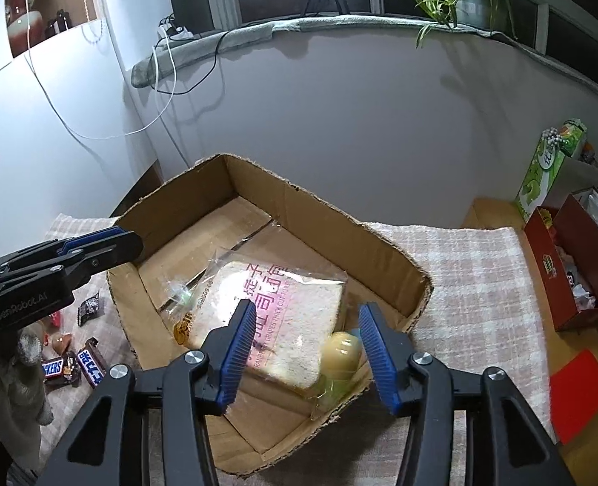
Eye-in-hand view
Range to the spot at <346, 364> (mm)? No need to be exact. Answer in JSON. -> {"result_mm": 136}
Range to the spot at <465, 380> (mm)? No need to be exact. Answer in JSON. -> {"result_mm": 65}
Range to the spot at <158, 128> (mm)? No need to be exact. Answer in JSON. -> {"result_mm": 643}
